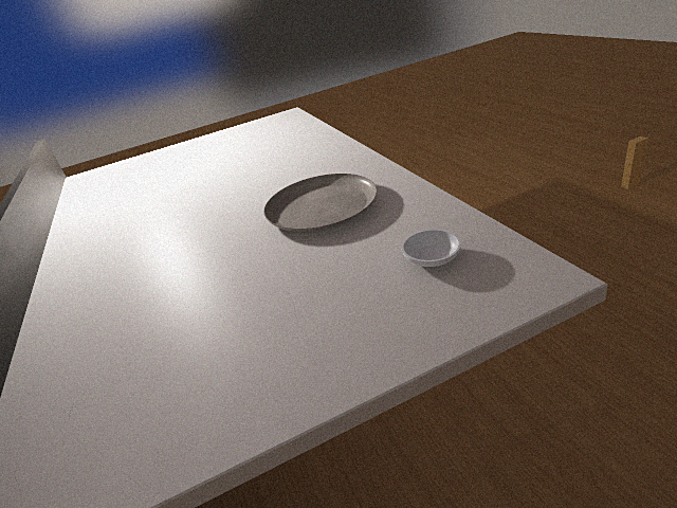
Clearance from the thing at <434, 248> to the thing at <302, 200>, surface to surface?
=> about 130 millimetres
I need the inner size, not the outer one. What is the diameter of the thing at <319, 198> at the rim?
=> about 220 millimetres
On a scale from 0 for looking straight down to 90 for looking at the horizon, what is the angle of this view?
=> about 57°
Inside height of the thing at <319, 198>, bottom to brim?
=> about 18 millimetres
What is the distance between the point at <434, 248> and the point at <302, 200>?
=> about 335 millimetres
